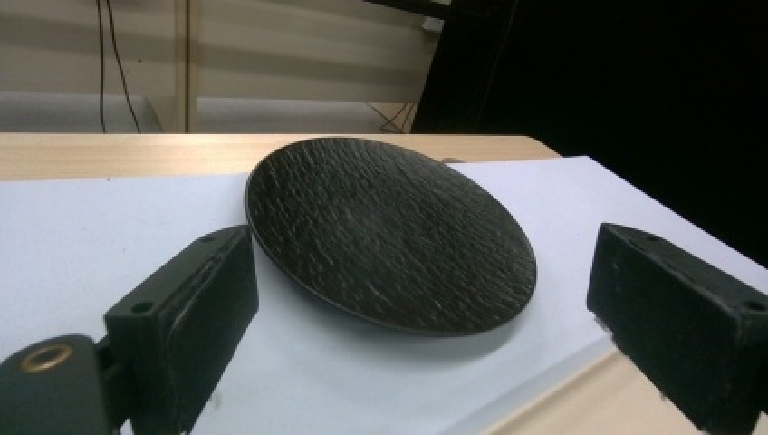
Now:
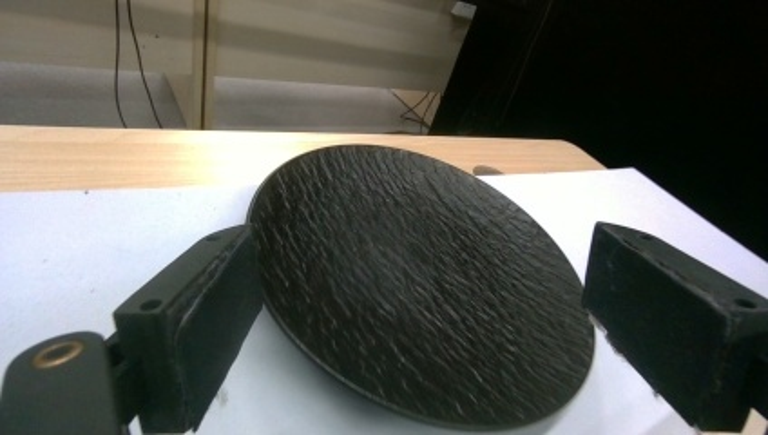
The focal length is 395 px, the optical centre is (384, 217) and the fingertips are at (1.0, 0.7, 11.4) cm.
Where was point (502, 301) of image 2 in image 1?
[461, 256]
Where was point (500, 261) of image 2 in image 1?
[460, 227]
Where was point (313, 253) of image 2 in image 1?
[301, 220]
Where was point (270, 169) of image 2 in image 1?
[261, 157]
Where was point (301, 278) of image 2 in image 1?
[292, 236]
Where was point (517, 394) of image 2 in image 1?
[469, 315]
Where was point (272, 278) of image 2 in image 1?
[268, 234]
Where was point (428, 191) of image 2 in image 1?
[397, 173]
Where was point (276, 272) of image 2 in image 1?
[271, 231]
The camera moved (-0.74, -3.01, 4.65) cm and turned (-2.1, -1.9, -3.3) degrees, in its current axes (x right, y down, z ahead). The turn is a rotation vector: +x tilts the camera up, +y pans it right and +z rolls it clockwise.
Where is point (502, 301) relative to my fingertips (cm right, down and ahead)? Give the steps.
Same point in image 1: (461, 256)
Lens distortion: small
Corrected for the turn = (461, 256) rotated by (2.1, 1.9, 3.3) degrees = (472, 246)
Parallax in y = 246 - 301 = -55 px
Pixels from centre = 246 - 217 = 29 px
Depth = (focal length * move down - pixels from centre * move ahead) / parallax = (395 * (-3.01) - 29 * 4.65) / (-55) = (-1188.95 - 134.85) / (-55) = -1323.8 / (-55) = 24.1 cm
Right of the camera = (x - centre x) * depth / focal length = (502 - 384) * 24.1 / 395 = 7.2 cm
Down from the camera = (y - centre y) * depth / focal length = (301 - 217) * 24.1 / 395 = 5.1 cm
Offset = (right, down, depth) - fingertips = (7.2, 5.1, 24.1) - (1.0, 0.7, 11.4) = (6.2, 4.4, 12.7) cm
Between the fingers? no
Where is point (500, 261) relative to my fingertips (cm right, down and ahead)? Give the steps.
Same point in image 1: (460, 227)
Lens distortion: small
Corrected for the turn = (460, 227) rotated by (2.1, 1.9, 3.3) degrees = (473, 217)
Parallax in y = 217 - 261 = -44 px
Pixels from centre = 217 - 217 = 0 px
Depth = (focal length * move down - pixels from centre * move ahead) / parallax = (395 * (-3.01) - 0 * 4.65) / (-44) = (-1188.95 - 0) / (-44) = -1188.95 / (-44) = 27.0 cm
Right of the camera = (x - centre x) * depth / focal length = (500 - 384) * 27.0 / 395 = 7.9 cm
Down from the camera = (y - centre y) * depth / focal length = (261 - 217) * 27.0 / 395 = 3.0 cm
Offset = (right, down, depth) - fingertips = (7.9, 3.0, 27.0) - (1.0, 0.7, 11.4) = (6.9, 2.3, 15.6) cm
Between the fingers? no
